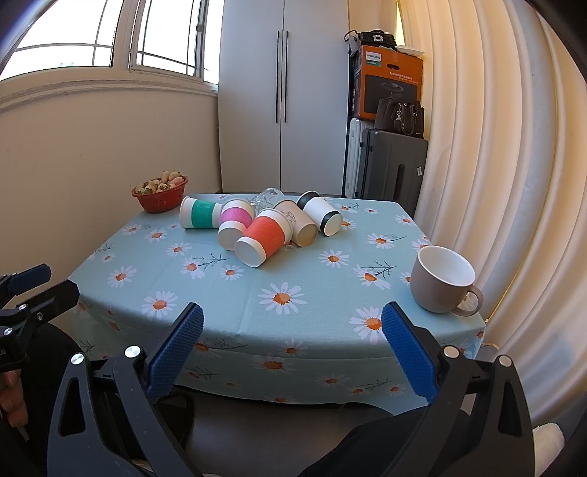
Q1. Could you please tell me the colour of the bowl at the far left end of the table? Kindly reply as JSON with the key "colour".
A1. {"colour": "red"}

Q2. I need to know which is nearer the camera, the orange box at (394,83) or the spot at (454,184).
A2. the spot at (454,184)

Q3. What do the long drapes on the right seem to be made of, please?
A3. They seem to be made of a light fabric.

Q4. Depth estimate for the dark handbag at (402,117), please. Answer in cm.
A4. 103 cm

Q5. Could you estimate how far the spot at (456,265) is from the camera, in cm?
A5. 29 cm

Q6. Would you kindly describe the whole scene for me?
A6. A table with a floral cloth stands in a room, holding a mug, a filled bowl and a group of cylindrical containers. Behind it are a tall cupboard and a stack of cases and bags, with windows on the left and curtains on the right. Dark gripper parts with blue pads show in the foreground.

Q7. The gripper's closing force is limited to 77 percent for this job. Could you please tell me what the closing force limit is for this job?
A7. 77 percent

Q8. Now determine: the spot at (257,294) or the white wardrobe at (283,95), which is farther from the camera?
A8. the white wardrobe

